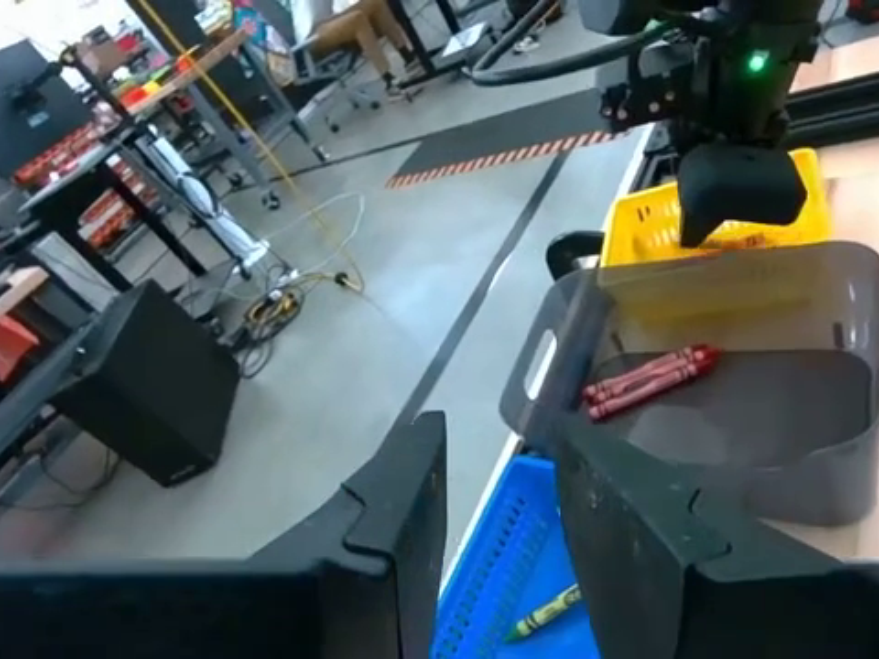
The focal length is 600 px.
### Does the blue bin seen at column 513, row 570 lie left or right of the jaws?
right

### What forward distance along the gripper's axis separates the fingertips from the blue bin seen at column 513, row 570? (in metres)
0.187 metres

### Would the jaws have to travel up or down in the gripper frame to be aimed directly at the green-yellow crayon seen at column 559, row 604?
down

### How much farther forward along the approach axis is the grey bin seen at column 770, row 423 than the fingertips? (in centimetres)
22.2 centimetres

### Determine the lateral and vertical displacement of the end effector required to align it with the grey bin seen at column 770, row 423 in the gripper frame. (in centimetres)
18.4 centimetres right and 11.7 centimetres down

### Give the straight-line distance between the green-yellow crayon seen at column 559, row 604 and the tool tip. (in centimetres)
26.1 centimetres

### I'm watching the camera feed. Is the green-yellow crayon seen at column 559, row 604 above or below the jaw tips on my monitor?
below

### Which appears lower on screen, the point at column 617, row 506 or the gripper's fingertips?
the point at column 617, row 506

